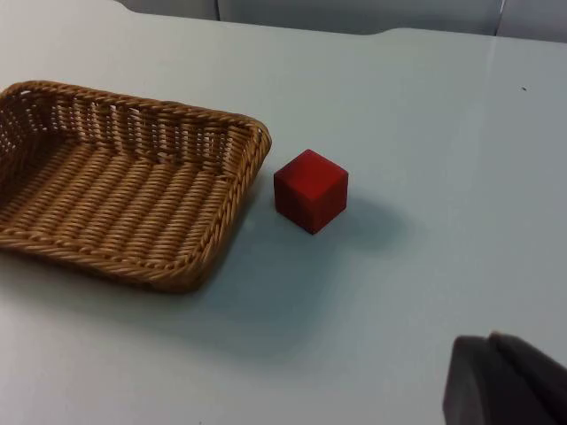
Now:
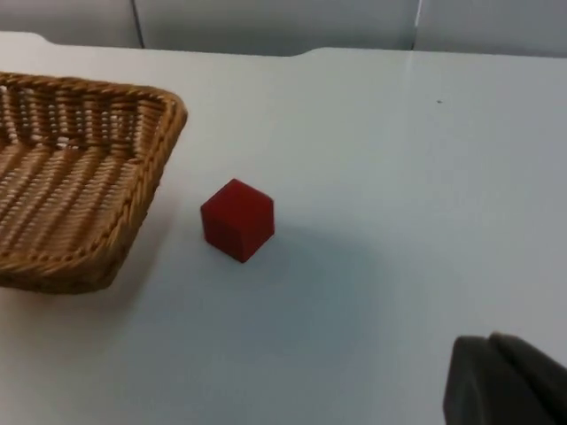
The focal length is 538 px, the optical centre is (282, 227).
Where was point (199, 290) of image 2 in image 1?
[268, 259]
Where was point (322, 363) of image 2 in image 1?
[390, 341]
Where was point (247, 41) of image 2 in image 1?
[324, 20]
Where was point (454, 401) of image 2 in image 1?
on the gripper
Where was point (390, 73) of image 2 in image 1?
[472, 58]
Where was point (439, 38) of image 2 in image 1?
[526, 25]
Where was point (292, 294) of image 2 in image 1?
[361, 270]
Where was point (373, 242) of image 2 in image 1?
[448, 225]
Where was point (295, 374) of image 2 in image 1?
[362, 349]
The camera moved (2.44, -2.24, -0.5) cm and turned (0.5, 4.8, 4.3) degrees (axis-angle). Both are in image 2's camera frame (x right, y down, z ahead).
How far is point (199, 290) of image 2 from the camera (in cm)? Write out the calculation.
In image 1: (268, 259)
Lens distortion: small
With the camera's turn undone = (268, 259) rotated by (-0.5, -4.8, -4.3) degrees = (225, 267)
Disparity in x = 225 − 199 = 26 px
Pixels from centre = 225 − 282 = -57 px
Depth = (focal length × move right − pixels from centre × move ahead) ÷ disparity = (538 × 2.44 − (-57) × (-0.5)) ÷ 26 = (1312.72 − 28.5) ÷ 26 = 1284.22 ÷ 26 = 49.4 cm
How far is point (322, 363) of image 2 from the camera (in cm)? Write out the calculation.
In image 1: (390, 341)
Lens distortion: small
With the camera's turn undone = (390, 341) rotated by (-0.5, -4.8, -4.3) degrees = (352, 338)
Disparity in x = 352 − 322 = 30 px
Pixels from centre = 352 − 282 = 70 px
Depth = (focal length × move right − pixels from centre × move ahead) ÷ disparity = (538 × 2.44 − 70 × (-0.5)) ÷ 30 = (1312.72 − (-35)) ÷ 30 = 1347.72 ÷ 30 = 44.9 cm
